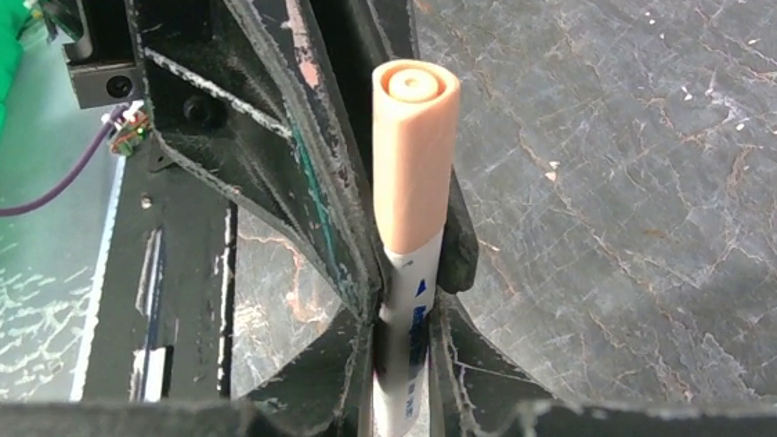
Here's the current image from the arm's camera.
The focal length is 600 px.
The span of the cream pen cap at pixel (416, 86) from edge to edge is 1.1 cm.
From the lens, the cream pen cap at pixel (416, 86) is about 8.1 cm away.
